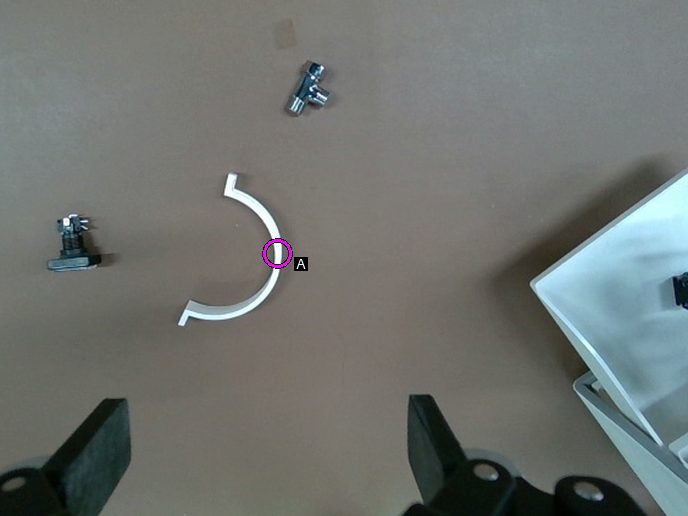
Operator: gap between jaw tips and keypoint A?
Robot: Roughly 0.400 m.
